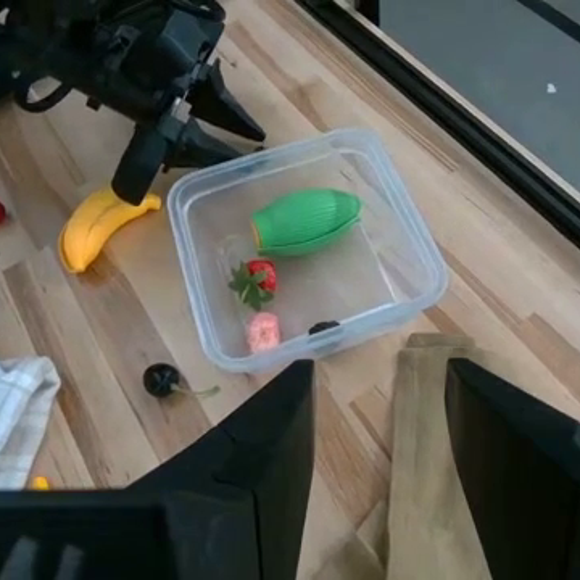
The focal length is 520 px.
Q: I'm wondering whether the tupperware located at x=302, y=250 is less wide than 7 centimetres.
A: No
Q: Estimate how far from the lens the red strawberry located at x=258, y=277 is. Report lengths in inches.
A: 15.6 inches
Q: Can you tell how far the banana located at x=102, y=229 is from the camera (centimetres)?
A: 44.3 centimetres
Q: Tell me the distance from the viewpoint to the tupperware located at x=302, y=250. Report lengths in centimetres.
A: 41.3 centimetres
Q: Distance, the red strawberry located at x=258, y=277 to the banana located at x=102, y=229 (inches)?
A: 6.1 inches
